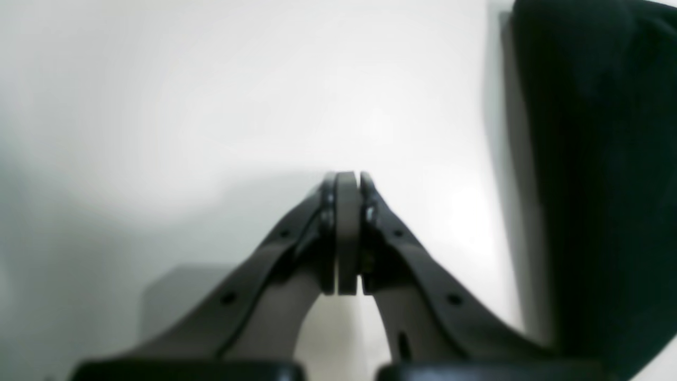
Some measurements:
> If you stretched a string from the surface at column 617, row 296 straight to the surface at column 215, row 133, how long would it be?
The surface at column 617, row 296 and the surface at column 215, row 133 are 21.0 cm apart.
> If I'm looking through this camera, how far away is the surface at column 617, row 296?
Along the camera's viewing axis, the surface at column 617, row 296 is 14.0 cm out.
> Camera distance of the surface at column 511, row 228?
From where the picture was taken, the surface at column 511, row 228 is about 14.8 cm away.
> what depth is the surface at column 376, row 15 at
Relative to the camera, the surface at column 376, row 15 sits at a depth of 14.3 cm.
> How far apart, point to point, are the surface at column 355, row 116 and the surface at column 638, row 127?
distance from the surface at column 355, row 116 to the surface at column 638, row 127 is roughly 14.0 cm
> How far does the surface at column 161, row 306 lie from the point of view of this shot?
The camera is separated from the surface at column 161, row 306 by 12.7 cm.
